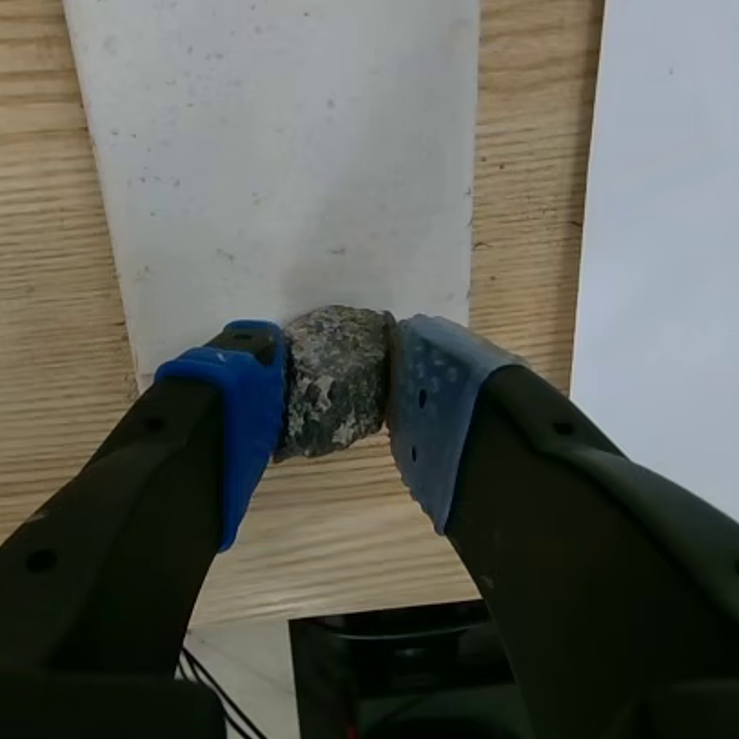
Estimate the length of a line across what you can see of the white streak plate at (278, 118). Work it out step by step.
True span ≈ 5.9 cm
Opposite edges: (93, 144), (474, 144)
Span in the image = 474 − 93 = 381 px
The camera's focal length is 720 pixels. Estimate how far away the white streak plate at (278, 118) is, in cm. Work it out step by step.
Depth = focal length × true span ÷ span in the image = 720 × 5.9 ÷ 381 = 11.1 cm
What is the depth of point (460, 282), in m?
0.123
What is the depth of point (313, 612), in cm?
17.7
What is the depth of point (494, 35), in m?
0.116
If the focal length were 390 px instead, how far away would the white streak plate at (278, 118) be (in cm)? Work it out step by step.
Depth = focal length × true span ÷ span in the image = 390 × 5.9 ÷ 381 = 6.0 cm
